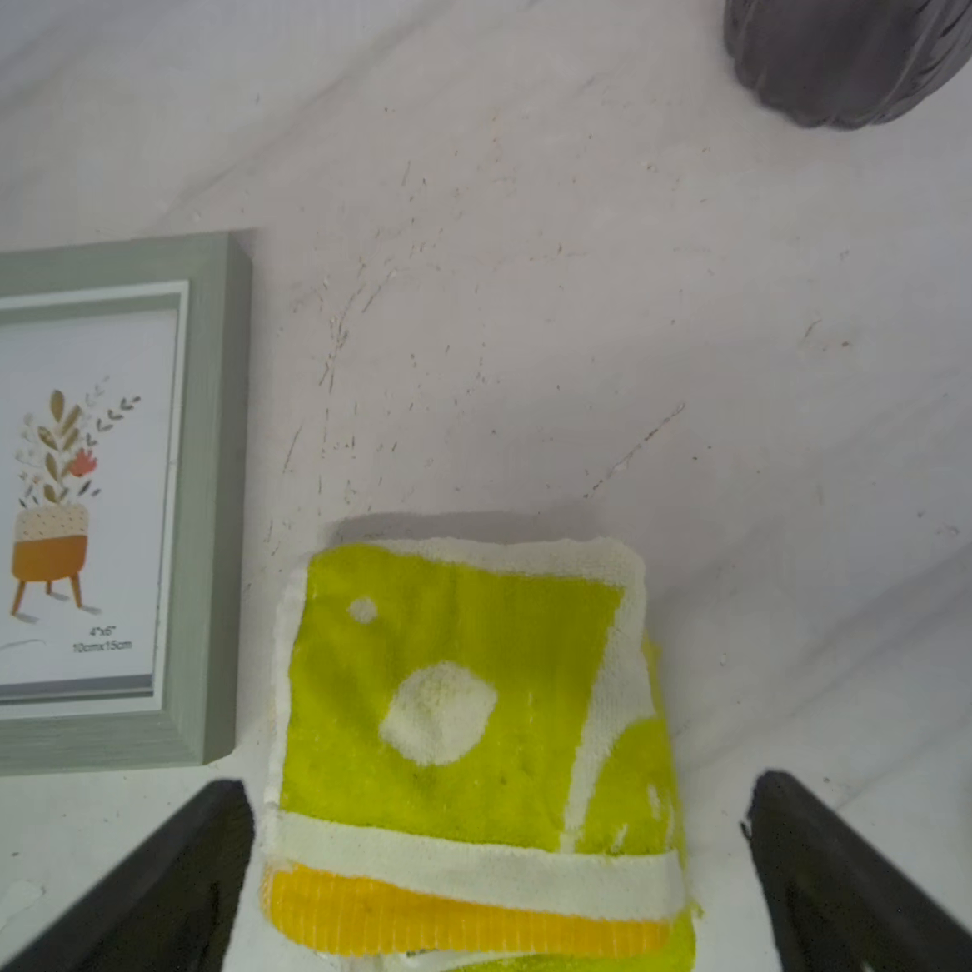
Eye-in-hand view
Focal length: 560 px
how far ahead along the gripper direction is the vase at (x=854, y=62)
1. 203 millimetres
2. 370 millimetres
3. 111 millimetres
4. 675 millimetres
1.
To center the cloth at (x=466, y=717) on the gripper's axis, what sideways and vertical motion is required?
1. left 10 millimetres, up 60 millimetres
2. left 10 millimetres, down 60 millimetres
2.
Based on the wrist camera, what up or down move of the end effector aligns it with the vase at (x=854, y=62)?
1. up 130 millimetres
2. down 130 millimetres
1.
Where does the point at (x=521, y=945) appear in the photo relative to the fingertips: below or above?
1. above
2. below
2.
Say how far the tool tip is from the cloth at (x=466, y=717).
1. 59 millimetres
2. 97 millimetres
2.
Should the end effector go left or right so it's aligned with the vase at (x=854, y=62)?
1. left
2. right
2.
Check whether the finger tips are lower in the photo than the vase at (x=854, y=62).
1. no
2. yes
2.
